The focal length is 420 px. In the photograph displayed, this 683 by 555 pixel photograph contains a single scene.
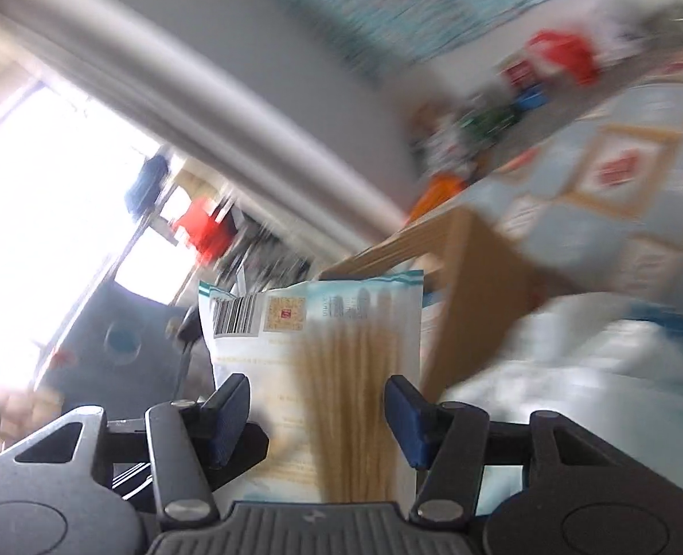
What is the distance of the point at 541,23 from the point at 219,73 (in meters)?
1.381

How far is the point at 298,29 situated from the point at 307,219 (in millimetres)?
969

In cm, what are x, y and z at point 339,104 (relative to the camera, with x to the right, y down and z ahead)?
(-0.3, -80.0, 187.4)

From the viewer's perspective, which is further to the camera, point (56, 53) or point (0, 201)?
point (0, 201)

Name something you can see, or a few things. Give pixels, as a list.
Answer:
- packet (308, 370)

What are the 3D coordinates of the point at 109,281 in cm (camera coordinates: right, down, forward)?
(-147.7, 2.4, 246.8)

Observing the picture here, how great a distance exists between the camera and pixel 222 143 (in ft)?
5.737

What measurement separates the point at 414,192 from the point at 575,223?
153.3cm

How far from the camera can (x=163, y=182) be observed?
2560 mm

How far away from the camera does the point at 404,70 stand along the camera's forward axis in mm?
1920

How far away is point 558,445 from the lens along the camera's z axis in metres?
0.074

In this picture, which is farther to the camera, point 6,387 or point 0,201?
point 0,201

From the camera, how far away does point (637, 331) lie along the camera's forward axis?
0.766ft

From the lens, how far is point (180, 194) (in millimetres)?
2929

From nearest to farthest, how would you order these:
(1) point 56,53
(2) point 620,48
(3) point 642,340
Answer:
(3) point 642,340 < (2) point 620,48 < (1) point 56,53

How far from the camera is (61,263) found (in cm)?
242.7

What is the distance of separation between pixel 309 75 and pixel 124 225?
1767 millimetres

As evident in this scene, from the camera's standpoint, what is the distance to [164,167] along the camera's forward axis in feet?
8.088
